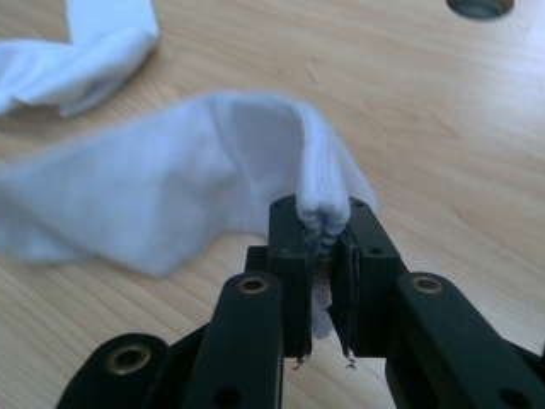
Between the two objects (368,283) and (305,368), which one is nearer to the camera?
(368,283)

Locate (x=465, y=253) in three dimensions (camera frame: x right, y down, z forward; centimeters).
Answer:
(10.3, 2.6, 19.4)

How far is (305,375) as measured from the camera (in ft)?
0.580

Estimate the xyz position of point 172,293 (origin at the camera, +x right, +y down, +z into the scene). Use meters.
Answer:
(-0.054, 0.049, 0.203)

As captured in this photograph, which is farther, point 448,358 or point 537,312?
point 537,312

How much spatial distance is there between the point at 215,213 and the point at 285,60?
13.5 centimetres

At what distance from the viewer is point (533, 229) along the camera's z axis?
0.640ft

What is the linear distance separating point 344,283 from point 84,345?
0.172 m

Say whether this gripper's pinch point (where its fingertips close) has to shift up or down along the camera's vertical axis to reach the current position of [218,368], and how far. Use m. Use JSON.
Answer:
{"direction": "down", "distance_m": 0.017}

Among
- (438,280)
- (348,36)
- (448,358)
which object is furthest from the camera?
(348,36)

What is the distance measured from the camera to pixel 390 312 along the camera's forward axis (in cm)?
7.5

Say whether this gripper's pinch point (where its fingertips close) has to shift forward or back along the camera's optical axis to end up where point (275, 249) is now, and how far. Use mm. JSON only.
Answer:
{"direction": "back", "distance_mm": 33}

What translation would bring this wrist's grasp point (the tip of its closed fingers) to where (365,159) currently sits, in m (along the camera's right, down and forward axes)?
(0.045, -0.034, 0.115)

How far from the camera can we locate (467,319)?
60mm

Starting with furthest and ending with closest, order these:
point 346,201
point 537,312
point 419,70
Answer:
point 419,70 > point 537,312 > point 346,201

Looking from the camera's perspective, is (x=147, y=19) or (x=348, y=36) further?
(x=147, y=19)

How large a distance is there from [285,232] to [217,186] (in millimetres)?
120

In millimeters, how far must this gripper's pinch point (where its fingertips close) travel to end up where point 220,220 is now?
107

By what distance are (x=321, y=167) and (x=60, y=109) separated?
0.239 m

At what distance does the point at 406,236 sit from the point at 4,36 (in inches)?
14.32

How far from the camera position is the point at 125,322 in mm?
199

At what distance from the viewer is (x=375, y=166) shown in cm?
22.4

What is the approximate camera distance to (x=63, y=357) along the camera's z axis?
0.639ft

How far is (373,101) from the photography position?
246 mm

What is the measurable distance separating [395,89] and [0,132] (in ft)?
0.928

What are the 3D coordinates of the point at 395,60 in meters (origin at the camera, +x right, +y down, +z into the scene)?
(0.088, -0.103, 0.261)

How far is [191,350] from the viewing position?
0.064 m
